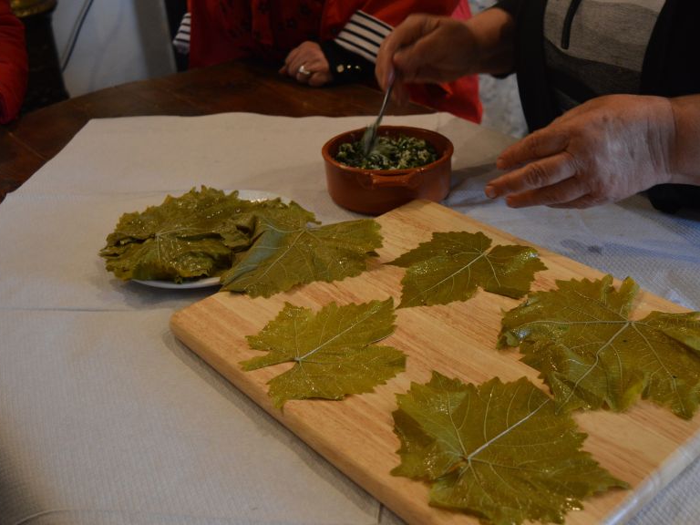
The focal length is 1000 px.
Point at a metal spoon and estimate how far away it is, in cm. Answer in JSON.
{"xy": [373, 127], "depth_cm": 117.0}
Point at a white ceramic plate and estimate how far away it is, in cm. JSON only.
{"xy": [207, 279], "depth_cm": 98.1}
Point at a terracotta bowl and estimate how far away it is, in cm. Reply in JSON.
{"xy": [386, 181], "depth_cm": 109.5}
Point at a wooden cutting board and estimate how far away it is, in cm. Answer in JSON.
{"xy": [464, 360], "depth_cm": 86.3}
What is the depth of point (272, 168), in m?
1.252
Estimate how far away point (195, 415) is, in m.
0.840
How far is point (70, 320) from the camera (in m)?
0.949
